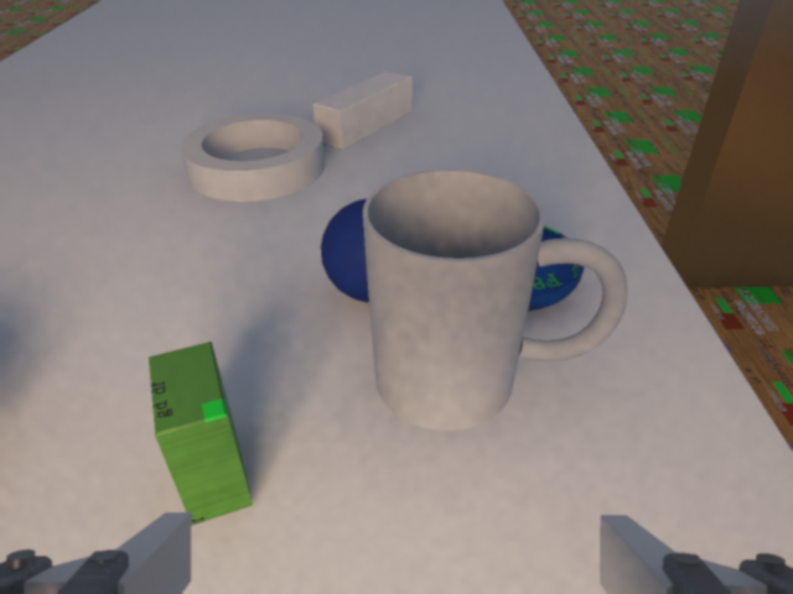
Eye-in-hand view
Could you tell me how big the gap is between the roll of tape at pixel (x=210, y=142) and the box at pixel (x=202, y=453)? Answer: 8 inches
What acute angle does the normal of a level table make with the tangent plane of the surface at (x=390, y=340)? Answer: 1 deg
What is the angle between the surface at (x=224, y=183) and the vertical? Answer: 0 deg
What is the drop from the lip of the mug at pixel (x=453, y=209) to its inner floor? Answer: 4 inches
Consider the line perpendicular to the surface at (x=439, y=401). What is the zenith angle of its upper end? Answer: 88 deg
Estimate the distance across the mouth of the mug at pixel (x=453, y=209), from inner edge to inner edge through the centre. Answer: 3 inches
